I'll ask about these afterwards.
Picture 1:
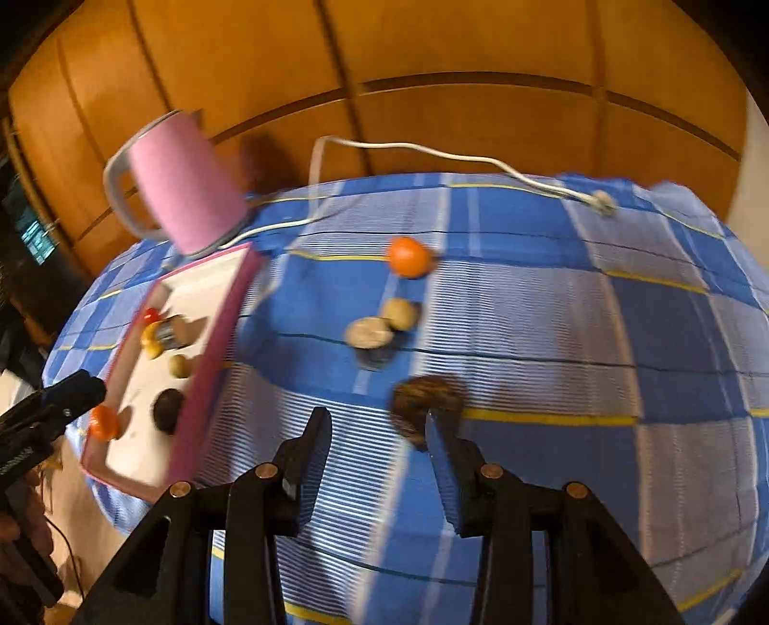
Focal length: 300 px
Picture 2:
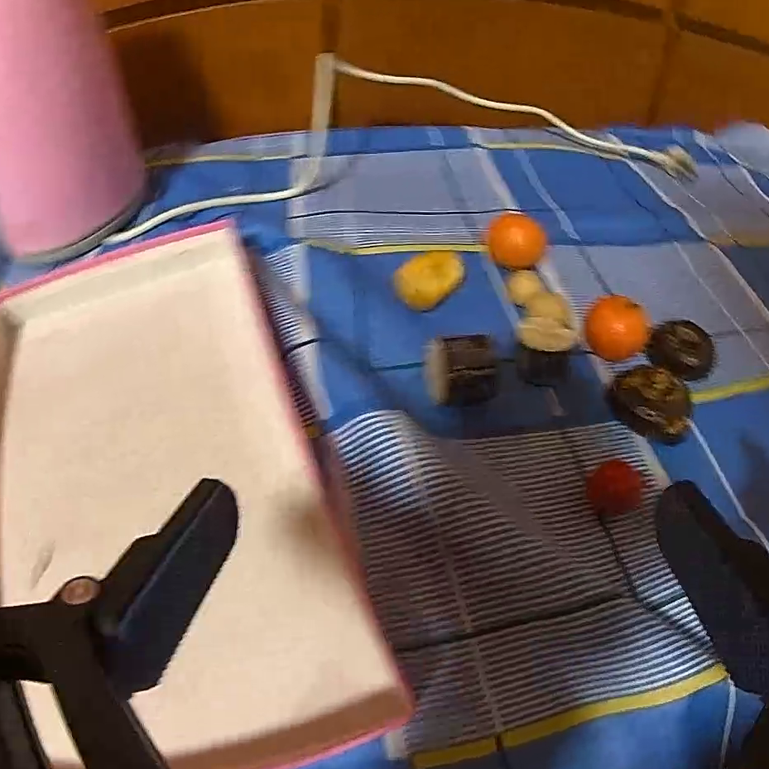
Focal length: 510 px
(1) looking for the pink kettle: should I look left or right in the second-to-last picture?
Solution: Left.
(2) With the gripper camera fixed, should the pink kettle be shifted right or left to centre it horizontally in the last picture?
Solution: Right.
